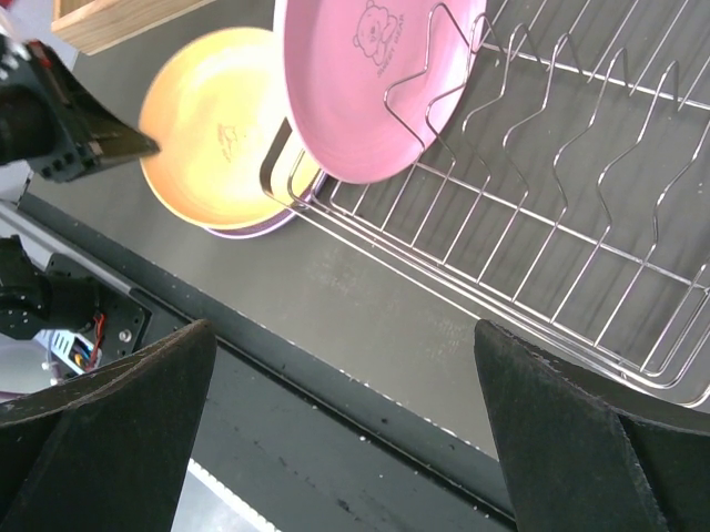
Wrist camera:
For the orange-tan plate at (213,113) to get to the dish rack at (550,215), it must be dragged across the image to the right.
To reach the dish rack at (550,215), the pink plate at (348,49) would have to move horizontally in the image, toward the right.
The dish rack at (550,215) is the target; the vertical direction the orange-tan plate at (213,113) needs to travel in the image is down.
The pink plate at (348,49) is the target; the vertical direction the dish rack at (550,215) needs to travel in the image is up.
